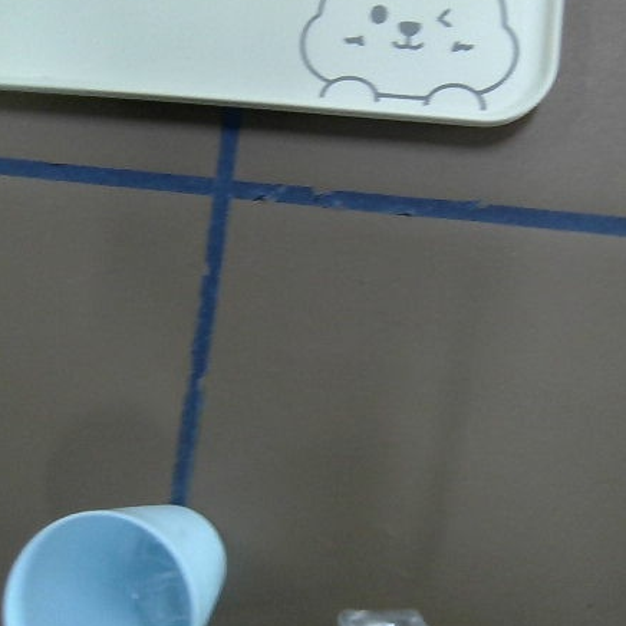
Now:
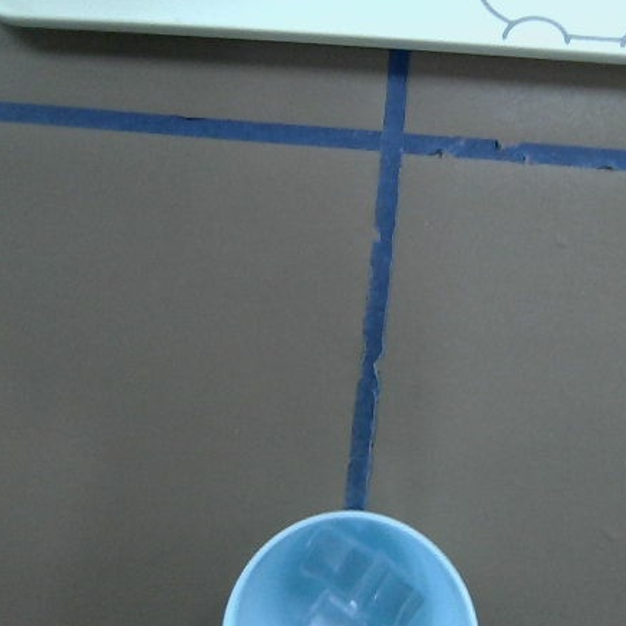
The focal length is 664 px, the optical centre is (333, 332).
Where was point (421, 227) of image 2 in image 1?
[243, 264]
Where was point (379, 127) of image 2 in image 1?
[213, 174]
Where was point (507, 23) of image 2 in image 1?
[325, 82]
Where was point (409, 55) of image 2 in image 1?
[241, 112]
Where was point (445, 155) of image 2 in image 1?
[267, 200]
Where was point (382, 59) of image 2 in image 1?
[218, 116]
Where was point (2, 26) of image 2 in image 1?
out of view
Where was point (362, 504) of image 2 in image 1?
[183, 499]
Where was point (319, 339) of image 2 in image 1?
[153, 359]
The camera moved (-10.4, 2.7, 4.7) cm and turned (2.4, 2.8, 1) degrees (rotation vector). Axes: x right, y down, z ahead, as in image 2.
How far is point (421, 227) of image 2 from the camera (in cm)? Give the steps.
Same point in image 1: (243, 264)
Lens distortion: small
Without the rotation = (243, 264) rotated by (-2.4, -2.8, -1) degrees = (209, 293)
Disparity in x = 209 - 421 = -212 px
Pixels from centre = 209 - 333 = -124 px
Depth = (focal length * move right - pixels from centre * move ahead) / disparity = (664 * (-10.4) - (-124) * 4.7) / (-212) = (-6905.6 - (-582.8)) / (-212) = -6322.8 / (-212) = 29.8 cm
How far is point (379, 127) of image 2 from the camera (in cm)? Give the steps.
Same point in image 1: (213, 174)
Lens distortion: small
Without the rotation = (213, 174) rotated by (-2.4, -2.8, -1) degrees = (178, 204)
Disparity in x = 178 - 379 = -201 px
Pixels from centre = 178 - 333 = -155 px
Depth = (focal length * move right - pixels from centre * move ahead) / disparity = (664 * (-10.4) - (-155) * 4.7) / (-201) = (-6905.6 - (-728.5)) / (-201) = -6177.1 / (-201) = 30.7 cm
